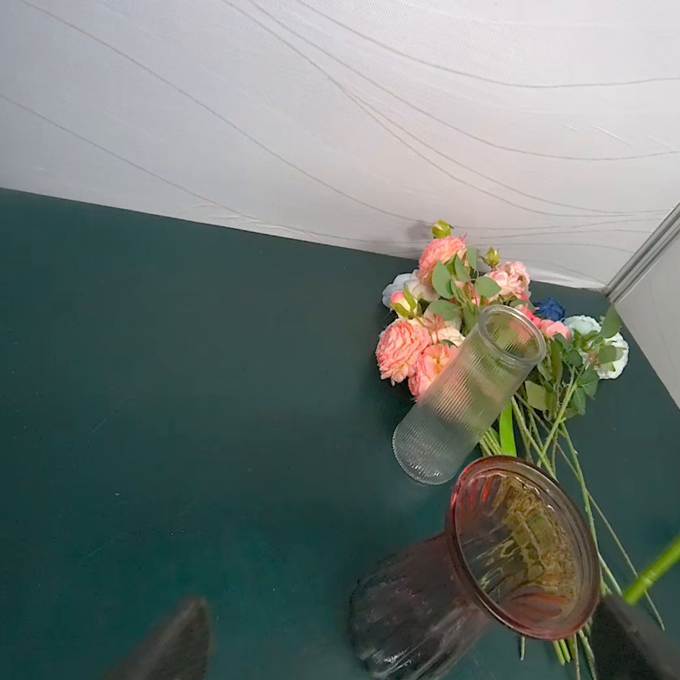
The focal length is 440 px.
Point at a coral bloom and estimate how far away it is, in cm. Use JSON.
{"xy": [404, 337], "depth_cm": 51.7}
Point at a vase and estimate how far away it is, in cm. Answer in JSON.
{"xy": [508, 568], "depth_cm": 27.3}
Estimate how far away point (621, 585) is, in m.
0.510
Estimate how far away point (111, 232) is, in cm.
54.1
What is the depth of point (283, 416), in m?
0.480
